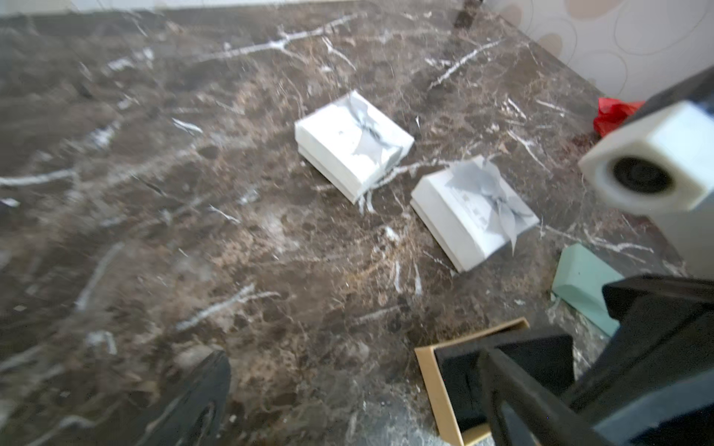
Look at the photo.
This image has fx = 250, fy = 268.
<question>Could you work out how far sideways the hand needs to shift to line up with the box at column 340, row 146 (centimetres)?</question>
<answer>1 cm left</answer>
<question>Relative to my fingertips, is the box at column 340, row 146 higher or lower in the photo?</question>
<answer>higher</answer>
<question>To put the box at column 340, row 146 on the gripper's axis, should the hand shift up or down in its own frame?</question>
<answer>up</answer>
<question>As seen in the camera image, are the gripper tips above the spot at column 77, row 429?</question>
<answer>yes</answer>
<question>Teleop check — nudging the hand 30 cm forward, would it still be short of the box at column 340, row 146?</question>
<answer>no</answer>
